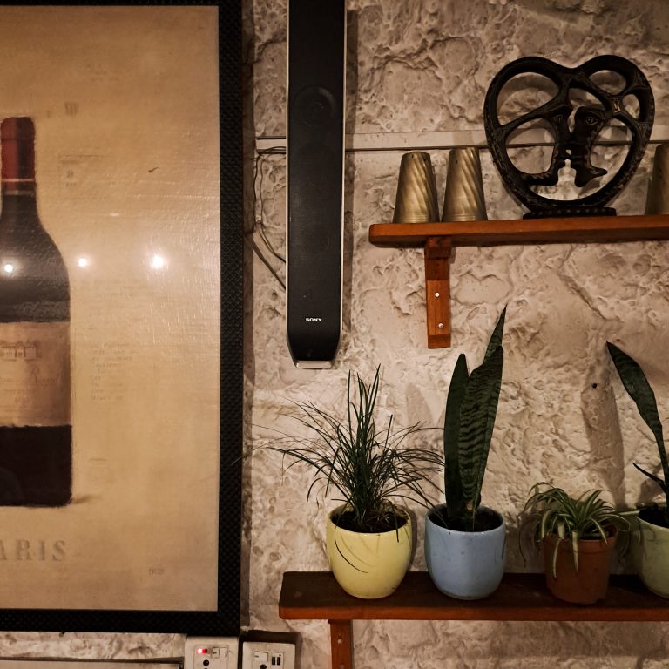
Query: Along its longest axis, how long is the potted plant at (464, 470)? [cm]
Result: 41.3
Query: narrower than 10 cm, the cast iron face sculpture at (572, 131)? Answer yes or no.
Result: No.
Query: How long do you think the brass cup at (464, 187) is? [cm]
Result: 10.5
